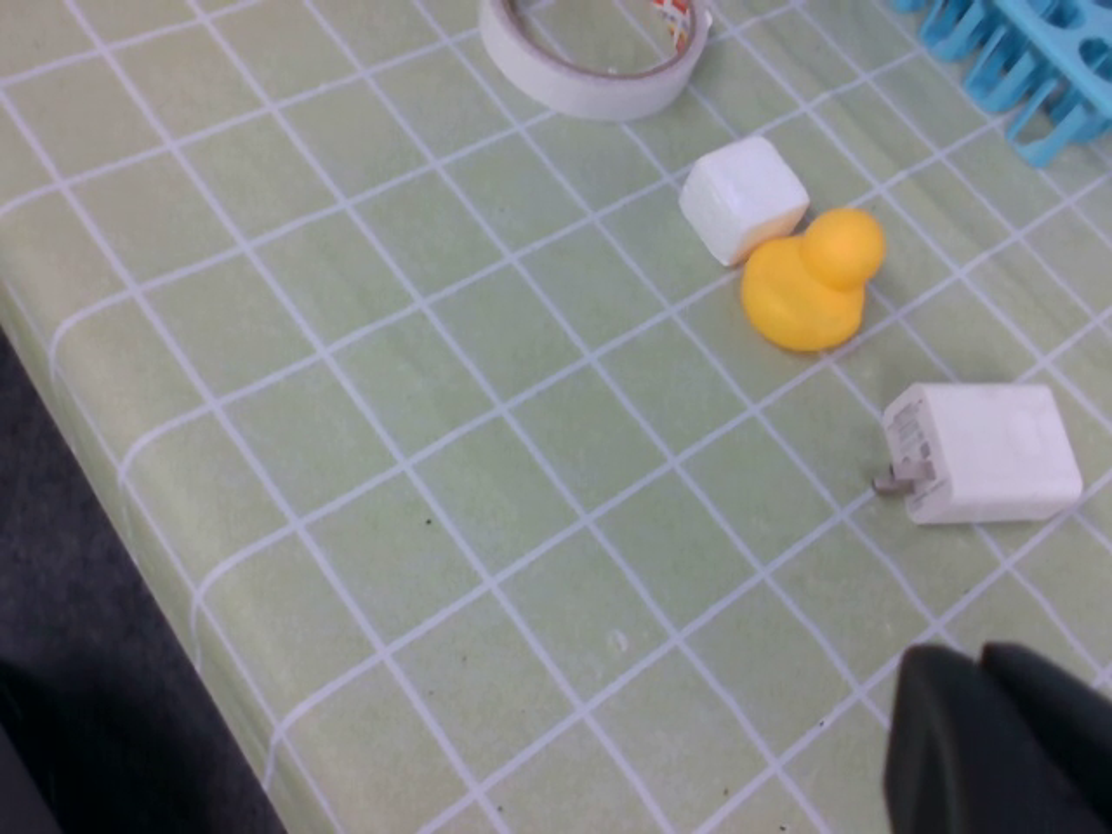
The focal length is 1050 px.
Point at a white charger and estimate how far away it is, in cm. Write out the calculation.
Pixel: (980, 454)
Edges: (983, 384), (983, 522)
Size in pixels = 522 - 384 = 138 px
Physical size ~ 5.0 cm
Distance = focal length * physical size / size in pixels = 1050 * 5.0 / 138 = 38.0 cm
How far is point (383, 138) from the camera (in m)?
0.408
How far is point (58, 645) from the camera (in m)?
1.034
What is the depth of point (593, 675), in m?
0.334
